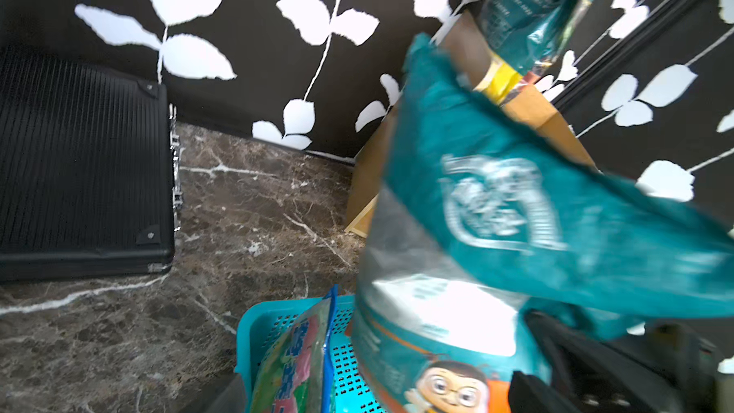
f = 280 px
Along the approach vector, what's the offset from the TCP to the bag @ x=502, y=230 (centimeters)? 5.8
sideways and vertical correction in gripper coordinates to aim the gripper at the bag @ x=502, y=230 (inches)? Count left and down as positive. (-2.4, -1.1)
